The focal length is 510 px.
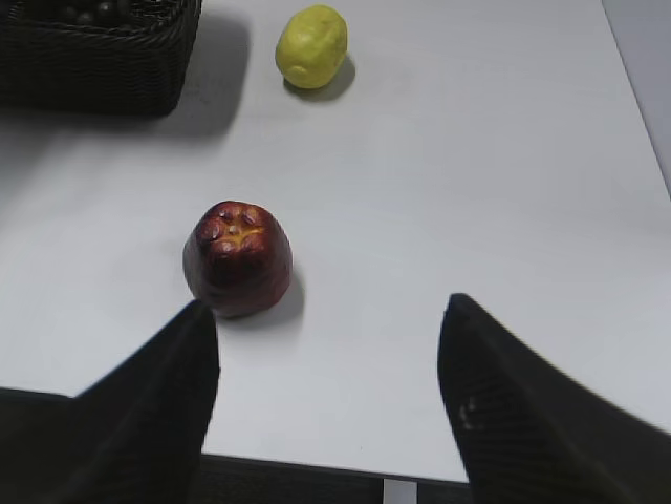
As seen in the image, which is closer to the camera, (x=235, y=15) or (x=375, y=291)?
(x=375, y=291)

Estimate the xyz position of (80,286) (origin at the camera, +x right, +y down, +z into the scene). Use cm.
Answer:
(-19.3, 4.0, 38.9)

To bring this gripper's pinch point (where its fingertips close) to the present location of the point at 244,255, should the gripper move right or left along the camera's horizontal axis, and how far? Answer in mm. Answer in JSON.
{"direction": "left", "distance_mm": 57}

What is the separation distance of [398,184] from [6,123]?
370 millimetres

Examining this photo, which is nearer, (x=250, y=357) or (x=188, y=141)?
(x=250, y=357)

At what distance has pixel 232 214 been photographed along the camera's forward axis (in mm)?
337

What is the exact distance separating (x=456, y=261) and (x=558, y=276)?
0.247 feet

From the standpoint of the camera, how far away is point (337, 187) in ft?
1.48

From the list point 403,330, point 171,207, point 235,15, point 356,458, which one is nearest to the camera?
point 356,458

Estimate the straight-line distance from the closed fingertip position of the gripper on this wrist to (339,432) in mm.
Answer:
229

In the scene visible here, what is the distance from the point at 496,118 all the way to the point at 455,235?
0.15 meters

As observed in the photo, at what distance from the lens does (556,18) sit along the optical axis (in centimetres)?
60.9

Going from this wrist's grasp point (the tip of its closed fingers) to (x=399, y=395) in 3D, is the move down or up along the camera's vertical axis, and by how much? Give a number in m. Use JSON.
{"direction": "down", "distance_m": 0.081}

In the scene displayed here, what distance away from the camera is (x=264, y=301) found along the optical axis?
13.65 inches

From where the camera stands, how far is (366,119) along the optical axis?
502 mm

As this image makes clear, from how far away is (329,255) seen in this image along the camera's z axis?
0.41m

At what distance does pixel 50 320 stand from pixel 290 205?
0.651 feet

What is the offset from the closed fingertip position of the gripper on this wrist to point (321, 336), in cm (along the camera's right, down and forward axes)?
(-1.1, 4.8, 24.4)

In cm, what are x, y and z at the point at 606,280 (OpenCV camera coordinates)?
(20.1, 3.6, 38.7)

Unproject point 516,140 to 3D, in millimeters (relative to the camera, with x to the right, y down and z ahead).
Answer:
(167, -87, 483)

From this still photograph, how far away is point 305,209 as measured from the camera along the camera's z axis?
0.43 meters

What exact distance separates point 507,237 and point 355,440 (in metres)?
0.20

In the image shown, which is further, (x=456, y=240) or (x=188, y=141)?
(x=188, y=141)

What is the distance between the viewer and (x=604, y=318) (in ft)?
1.21

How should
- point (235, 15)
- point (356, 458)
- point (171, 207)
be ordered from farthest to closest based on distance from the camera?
point (235, 15) > point (171, 207) > point (356, 458)

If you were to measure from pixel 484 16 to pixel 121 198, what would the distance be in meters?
0.46

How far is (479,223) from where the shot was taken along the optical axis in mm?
424
